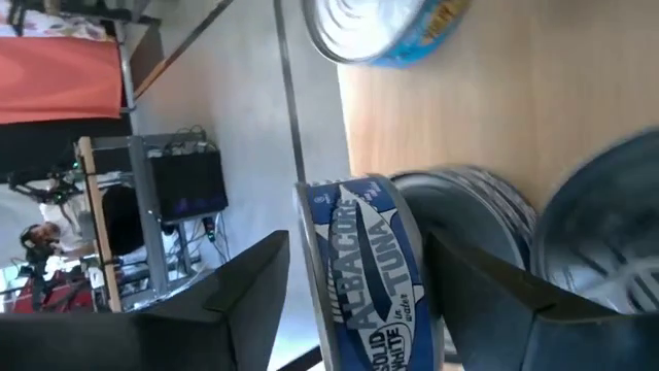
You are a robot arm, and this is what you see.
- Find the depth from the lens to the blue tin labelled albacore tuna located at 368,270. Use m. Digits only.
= 0.095
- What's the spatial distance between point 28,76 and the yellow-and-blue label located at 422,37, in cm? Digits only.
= 462.2
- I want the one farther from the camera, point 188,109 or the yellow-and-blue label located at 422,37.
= point 188,109
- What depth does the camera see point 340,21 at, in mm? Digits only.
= 156
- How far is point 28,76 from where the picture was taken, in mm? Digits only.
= 3370
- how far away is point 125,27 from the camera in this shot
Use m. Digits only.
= 3.929
